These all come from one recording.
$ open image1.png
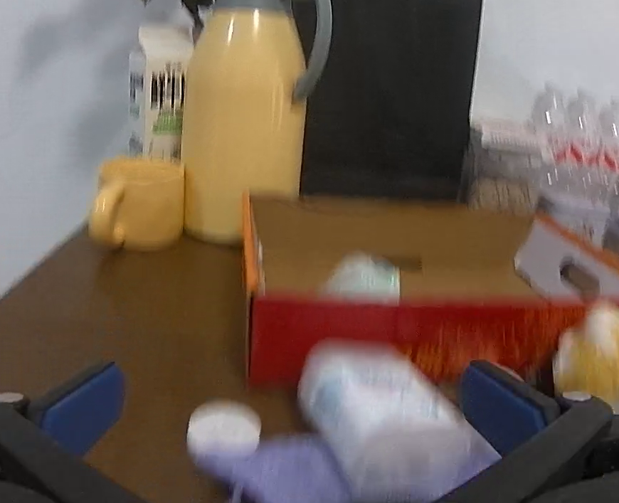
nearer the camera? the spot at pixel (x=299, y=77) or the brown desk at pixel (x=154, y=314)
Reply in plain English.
Checking the spot at pixel (x=299, y=77) against the brown desk at pixel (x=154, y=314), the one with less depth is the brown desk at pixel (x=154, y=314).
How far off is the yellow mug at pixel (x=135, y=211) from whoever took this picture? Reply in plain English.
Along the camera's viewing axis, the yellow mug at pixel (x=135, y=211) is 52.3 centimeters out.
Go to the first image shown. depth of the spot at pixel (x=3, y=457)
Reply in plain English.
The range from the camera to the spot at pixel (x=3, y=457) is 7.4 centimeters.
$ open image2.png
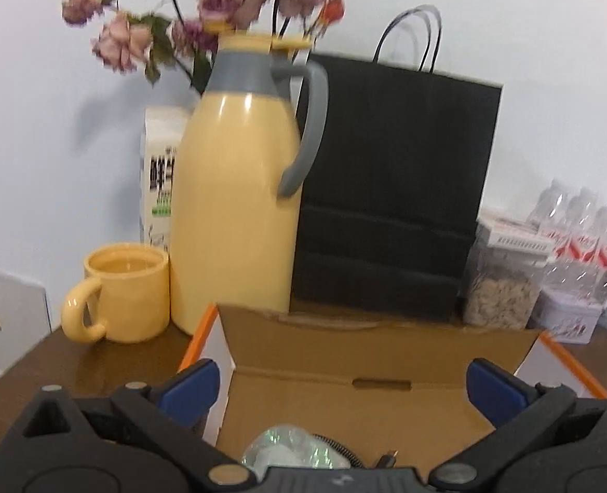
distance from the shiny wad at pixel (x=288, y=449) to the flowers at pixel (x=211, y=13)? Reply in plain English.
The Euclidean distance from the shiny wad at pixel (x=288, y=449) to the flowers at pixel (x=211, y=13) measures 40.1 centimeters.
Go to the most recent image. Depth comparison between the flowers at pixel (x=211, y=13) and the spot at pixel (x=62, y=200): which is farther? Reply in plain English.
Between the flowers at pixel (x=211, y=13) and the spot at pixel (x=62, y=200), the more distant from the lens is the spot at pixel (x=62, y=200).
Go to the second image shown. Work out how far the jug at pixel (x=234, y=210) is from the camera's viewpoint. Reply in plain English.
The scene depth at the jug at pixel (x=234, y=210) is 35.6 centimeters.
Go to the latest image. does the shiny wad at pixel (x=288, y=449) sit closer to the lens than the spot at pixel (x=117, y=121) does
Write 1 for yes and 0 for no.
1
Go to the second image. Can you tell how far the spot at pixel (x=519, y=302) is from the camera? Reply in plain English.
Along the camera's viewing axis, the spot at pixel (x=519, y=302) is 46.7 centimeters out.
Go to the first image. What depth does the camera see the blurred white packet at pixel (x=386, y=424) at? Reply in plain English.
The blurred white packet at pixel (x=386, y=424) lies at roughly 24.0 centimeters from the camera.
